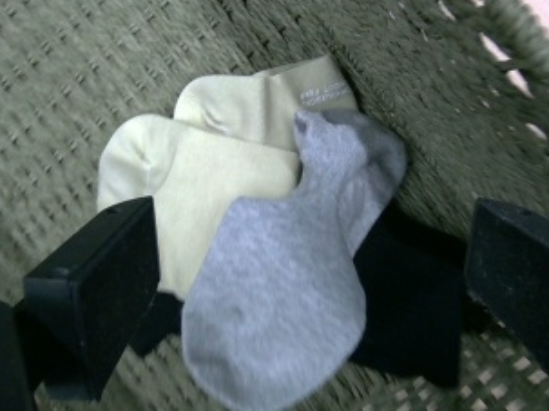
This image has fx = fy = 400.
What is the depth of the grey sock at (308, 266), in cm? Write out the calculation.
Actual size ≈ 6.4 cm
Edge pixels: (219, 226), (361, 290)
Apparent size = √((361 - 219)² + (290 - 226)²) = 156 px
Depth = focal length · actual size / apparent size = 400 · 6.4 / 156 = 16.4 cm
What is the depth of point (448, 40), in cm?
11.7
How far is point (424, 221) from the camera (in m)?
0.21
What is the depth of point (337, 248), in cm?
15.8
